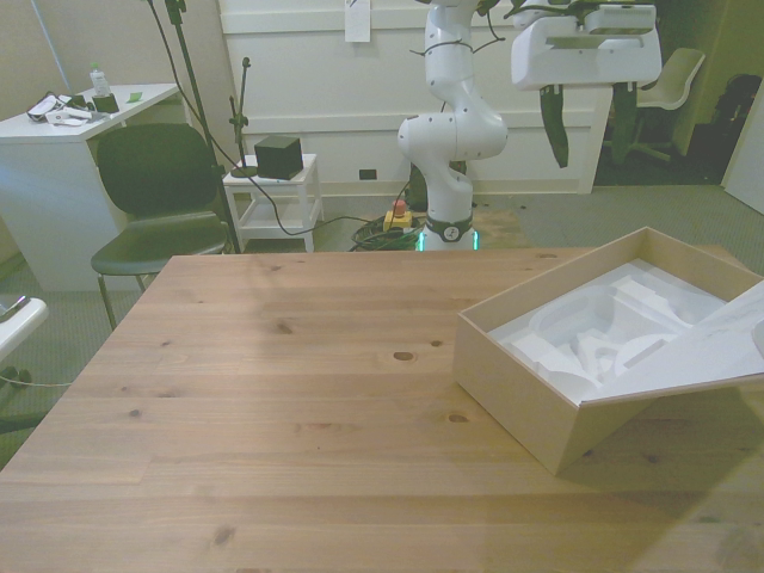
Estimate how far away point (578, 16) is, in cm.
56.9
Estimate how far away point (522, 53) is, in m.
0.568
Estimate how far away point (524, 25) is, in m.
0.583
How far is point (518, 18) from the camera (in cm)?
58.6
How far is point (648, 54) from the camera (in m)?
0.597
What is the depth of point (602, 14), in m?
0.565
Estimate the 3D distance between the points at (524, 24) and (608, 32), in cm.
10.5
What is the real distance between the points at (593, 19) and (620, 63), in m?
0.066
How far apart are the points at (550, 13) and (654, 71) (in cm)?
16.6
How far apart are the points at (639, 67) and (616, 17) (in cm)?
6.8
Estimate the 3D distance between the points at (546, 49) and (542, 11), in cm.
4.1
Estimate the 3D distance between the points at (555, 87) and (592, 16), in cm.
8.9
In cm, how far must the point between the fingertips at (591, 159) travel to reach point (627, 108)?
7.7
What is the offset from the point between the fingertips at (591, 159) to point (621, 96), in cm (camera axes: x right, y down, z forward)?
3.4, -7.9, -1.1
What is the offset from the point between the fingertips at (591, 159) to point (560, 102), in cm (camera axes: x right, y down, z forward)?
-5.3, -6.3, -3.1
